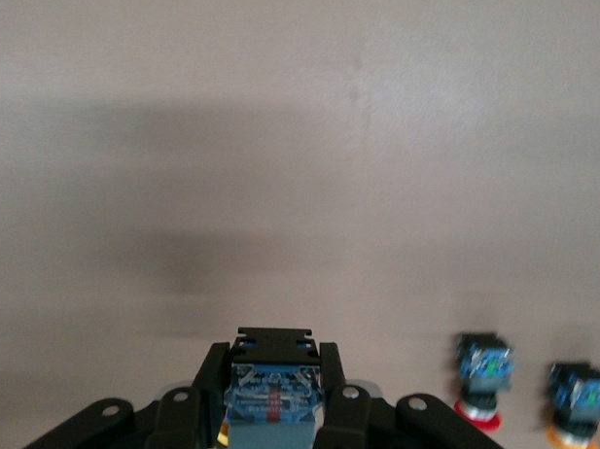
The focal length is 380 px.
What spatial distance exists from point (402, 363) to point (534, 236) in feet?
0.503

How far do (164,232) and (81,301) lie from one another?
0.095 m

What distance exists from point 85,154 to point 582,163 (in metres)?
0.373

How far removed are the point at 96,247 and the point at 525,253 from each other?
34.3cm

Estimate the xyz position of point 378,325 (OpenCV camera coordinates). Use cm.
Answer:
(6.7, 8.6, 31.9)

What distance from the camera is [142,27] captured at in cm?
25.0

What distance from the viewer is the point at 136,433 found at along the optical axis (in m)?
0.105

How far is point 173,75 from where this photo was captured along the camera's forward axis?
0.259 m

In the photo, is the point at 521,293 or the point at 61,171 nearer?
the point at 61,171

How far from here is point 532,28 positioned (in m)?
0.256

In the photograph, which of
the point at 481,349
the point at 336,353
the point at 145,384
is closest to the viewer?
the point at 336,353

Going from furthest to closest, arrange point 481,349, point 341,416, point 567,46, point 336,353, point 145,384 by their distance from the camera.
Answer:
point 145,384 → point 481,349 → point 567,46 → point 336,353 → point 341,416

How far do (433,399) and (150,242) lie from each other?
9.63 inches

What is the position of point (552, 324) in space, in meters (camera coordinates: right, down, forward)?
(0.220, 0.087, 0.324)

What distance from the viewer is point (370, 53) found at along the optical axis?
25.8cm

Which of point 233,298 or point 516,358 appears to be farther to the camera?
point 516,358

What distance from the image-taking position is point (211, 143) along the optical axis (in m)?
0.273

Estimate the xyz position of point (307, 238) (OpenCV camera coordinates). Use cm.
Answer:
(0.6, 1.1, 29.6)

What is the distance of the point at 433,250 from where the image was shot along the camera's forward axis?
0.302 metres

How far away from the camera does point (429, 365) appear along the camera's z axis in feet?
1.092

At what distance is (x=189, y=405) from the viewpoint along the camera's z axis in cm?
11.1

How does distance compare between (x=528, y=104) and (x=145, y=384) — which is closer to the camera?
(x=528, y=104)

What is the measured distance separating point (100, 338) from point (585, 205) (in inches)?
16.16
